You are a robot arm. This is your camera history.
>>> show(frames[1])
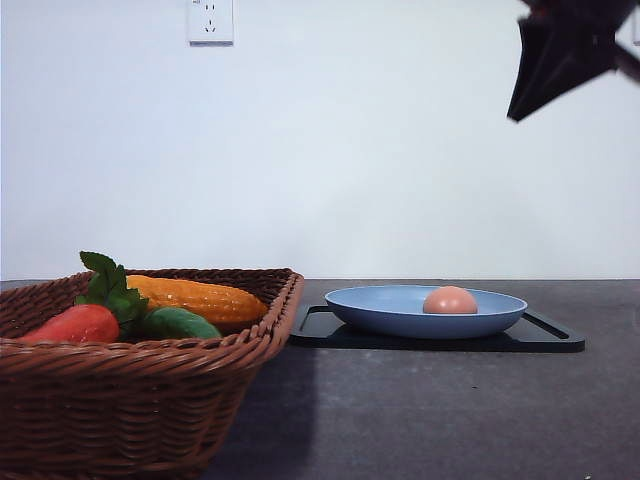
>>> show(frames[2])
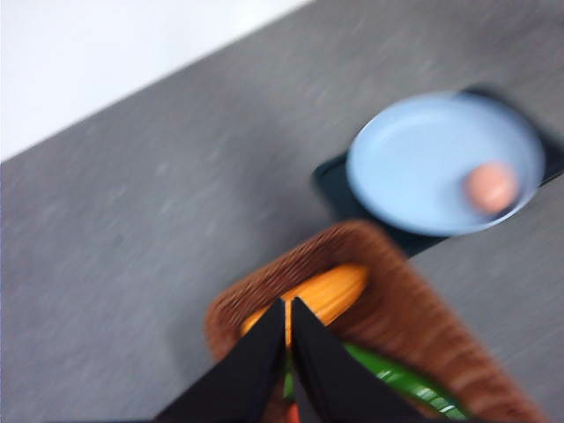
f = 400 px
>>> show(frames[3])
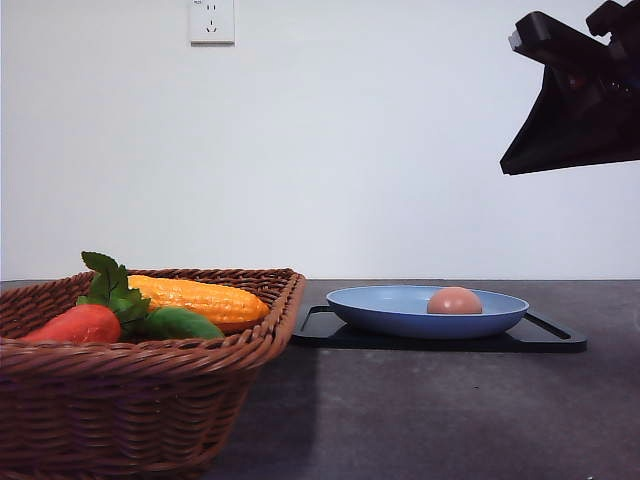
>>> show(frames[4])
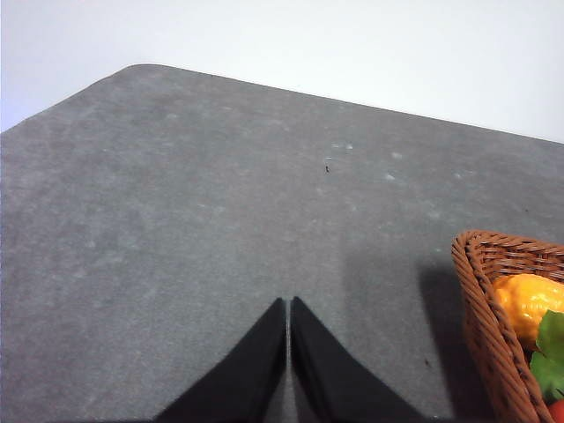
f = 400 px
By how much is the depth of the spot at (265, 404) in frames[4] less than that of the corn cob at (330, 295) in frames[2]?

312 mm

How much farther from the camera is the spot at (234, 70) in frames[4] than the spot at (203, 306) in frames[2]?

253 mm

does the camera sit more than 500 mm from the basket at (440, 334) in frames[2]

no

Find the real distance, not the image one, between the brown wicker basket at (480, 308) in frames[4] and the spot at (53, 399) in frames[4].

235 mm

